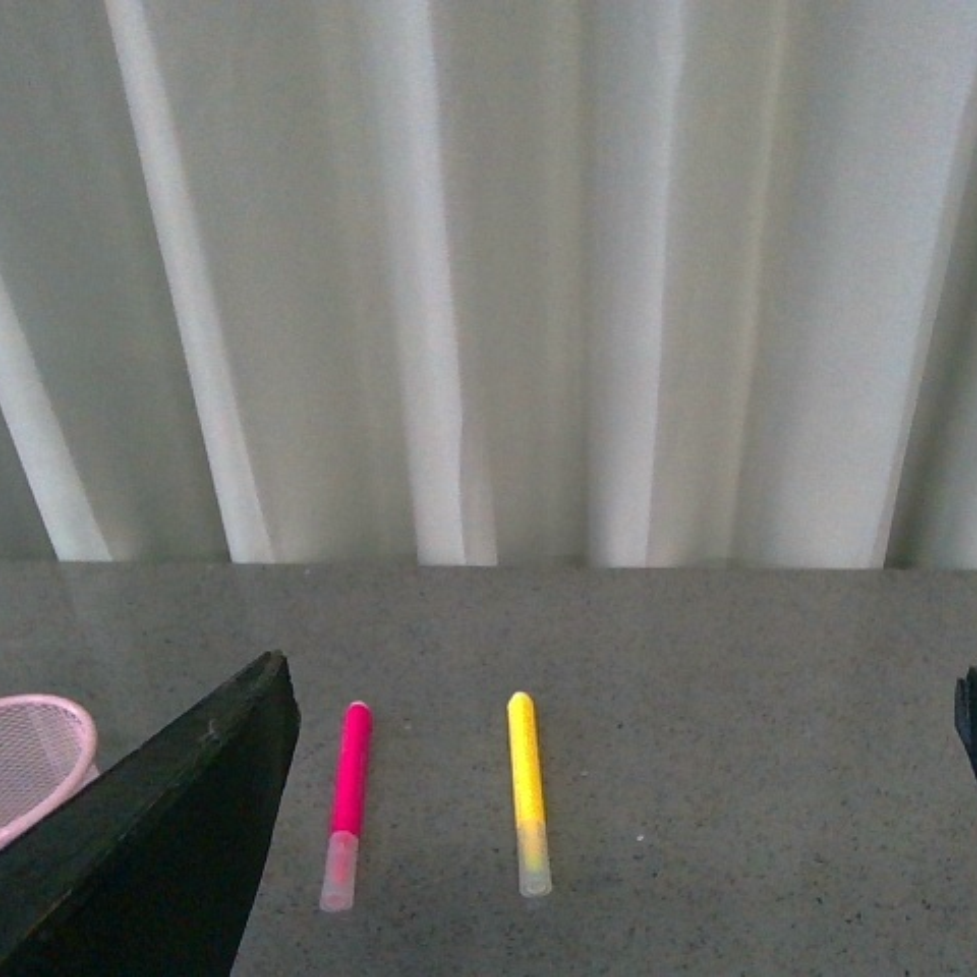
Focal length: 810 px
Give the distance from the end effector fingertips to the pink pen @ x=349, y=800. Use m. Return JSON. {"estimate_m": 0.375}
